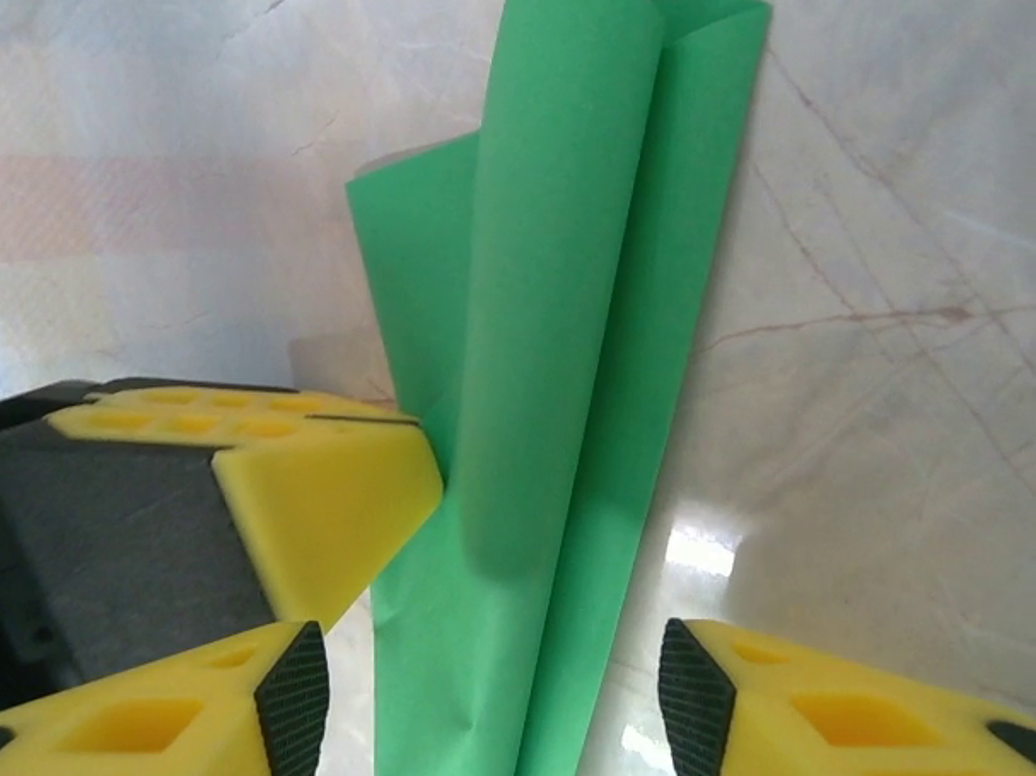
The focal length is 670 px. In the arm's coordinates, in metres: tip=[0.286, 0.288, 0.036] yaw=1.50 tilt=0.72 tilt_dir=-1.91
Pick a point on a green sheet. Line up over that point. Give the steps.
Green sheet: at (536, 249)
Going straight down, the gripper lands at: (568, 595)
Error right in the picture ≈ 0.002 m
Error up in the picture ≈ 0.054 m
Picture right, in the arm's axes = (cos(yaw), sin(yaw)) = (cos(1.50), sin(1.50)) = (0.071, 0.997)
Picture up, in the arm's axes = (-sin(yaw), cos(yaw)) = (-0.997, 0.071)
Move = error right * picture right + error up * picture up = 0.002 * (0.071, 0.997) + 0.054 * (-0.997, 0.071) = (-0.054, 0.006) m
New position = tip + move = (0.286, 0.288) + (-0.054, 0.006) = (0.232, 0.294) m
Length of the move = sqrt((-0.054)^2 + 0.006^2) = 0.054 m
Lined up before the move (within 0.02 m)? 0.054 >= 0.02, so no
